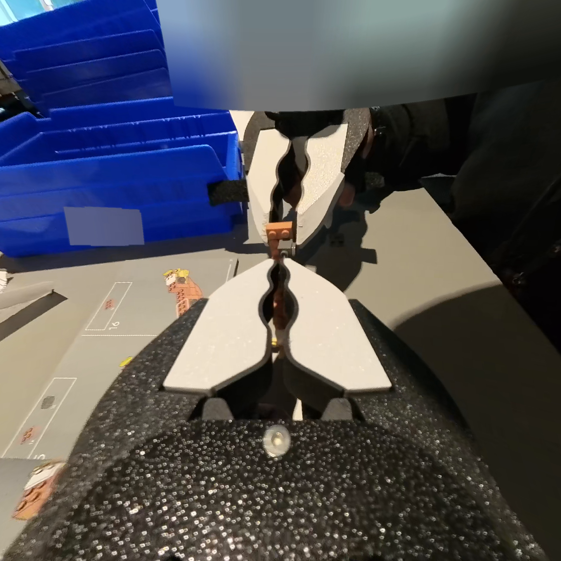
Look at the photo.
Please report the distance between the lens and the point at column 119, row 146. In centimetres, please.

Maybe 36.7 centimetres.

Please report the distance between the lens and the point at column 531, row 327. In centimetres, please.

Maybe 18.6 centimetres.

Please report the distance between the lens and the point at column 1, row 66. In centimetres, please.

Maybe 162.8 centimetres.

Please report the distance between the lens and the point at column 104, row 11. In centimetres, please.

Maybe 39.6 centimetres.

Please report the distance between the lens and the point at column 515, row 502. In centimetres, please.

Maybe 12.4 centimetres.

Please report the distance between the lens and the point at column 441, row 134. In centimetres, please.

Maybe 29.0 centimetres.

